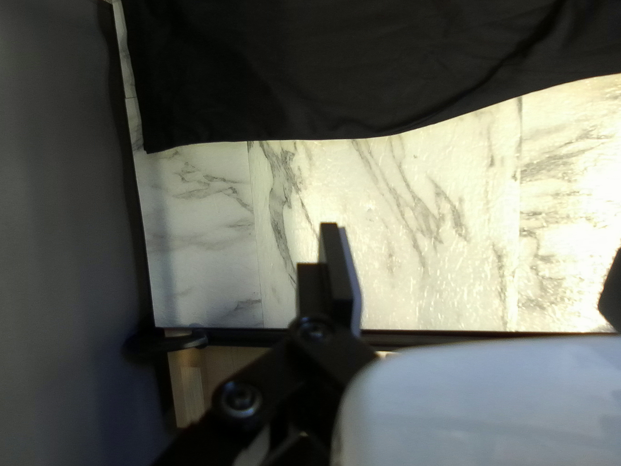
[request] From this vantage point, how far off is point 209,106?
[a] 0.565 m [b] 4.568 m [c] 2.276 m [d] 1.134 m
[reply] [a] 0.565 m
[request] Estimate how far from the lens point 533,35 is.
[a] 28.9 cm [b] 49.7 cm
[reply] [b] 49.7 cm
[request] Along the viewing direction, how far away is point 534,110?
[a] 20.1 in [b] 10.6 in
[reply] [a] 20.1 in
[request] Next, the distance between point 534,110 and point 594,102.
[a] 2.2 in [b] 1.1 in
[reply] [a] 2.2 in
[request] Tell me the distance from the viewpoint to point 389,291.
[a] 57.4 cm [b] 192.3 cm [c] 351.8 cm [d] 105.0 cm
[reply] [a] 57.4 cm
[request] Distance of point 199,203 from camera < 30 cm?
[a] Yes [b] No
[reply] [b] No
